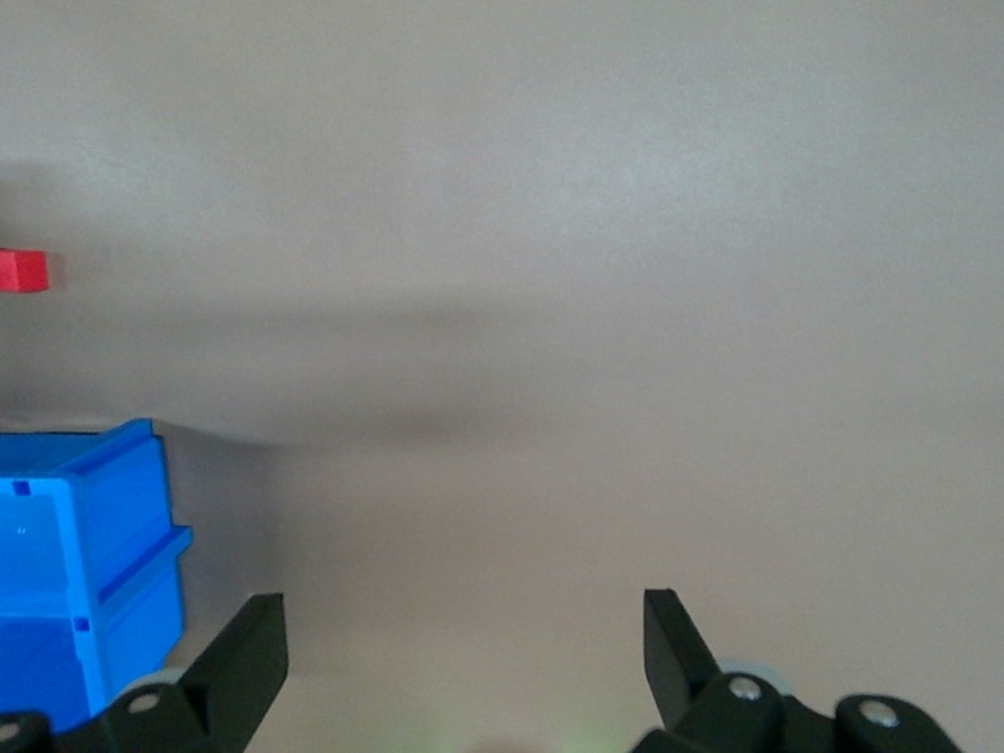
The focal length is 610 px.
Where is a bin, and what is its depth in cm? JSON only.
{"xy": [79, 565], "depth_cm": 46.8}
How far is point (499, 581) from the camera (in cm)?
62.2
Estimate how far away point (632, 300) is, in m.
0.55
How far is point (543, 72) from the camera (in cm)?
50.4
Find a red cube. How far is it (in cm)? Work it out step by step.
Position in the image: (24, 272)
Endpoints: (25, 250), (25, 292)
Span in the image = 292 - 250 = 42 px
Physical span: about 3.8 cm
Distance from the camera = focal length * physical span / span in the image = 610 * 3.8 / 42 = 55.2 cm
